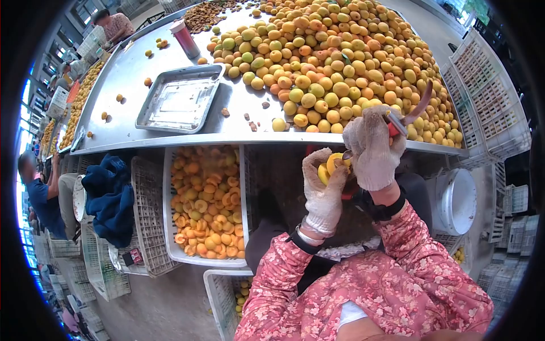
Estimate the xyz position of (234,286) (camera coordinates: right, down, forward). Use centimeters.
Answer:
(-23.1, 60.4, 73.8)

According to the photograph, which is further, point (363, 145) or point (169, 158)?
point (169, 158)

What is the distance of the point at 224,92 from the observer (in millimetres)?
536

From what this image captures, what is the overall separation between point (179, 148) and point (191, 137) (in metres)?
0.277

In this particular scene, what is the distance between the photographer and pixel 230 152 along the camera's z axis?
64.3 cm

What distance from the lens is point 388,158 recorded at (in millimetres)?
187

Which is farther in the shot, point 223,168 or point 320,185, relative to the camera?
point 223,168

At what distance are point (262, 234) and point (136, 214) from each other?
518 mm

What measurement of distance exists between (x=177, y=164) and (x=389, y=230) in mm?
744

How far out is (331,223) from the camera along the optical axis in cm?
27.8

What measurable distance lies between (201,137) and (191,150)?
0.306 metres

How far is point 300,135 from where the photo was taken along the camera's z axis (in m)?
0.432

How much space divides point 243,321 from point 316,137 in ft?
1.402

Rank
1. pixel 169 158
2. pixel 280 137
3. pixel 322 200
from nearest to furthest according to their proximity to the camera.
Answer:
1. pixel 322 200
2. pixel 280 137
3. pixel 169 158

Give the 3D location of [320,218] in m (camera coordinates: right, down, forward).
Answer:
(0.068, 0.081, 0.278)

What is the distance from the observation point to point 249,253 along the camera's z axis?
0.396 metres

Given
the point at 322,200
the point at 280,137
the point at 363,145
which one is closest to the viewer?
the point at 363,145

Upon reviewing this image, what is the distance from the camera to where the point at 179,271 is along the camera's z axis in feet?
2.466

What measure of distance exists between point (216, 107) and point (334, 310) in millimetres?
599

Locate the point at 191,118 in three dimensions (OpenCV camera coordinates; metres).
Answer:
(-0.282, -0.164, 0.491)

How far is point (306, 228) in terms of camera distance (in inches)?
11.59

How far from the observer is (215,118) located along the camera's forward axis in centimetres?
49.8
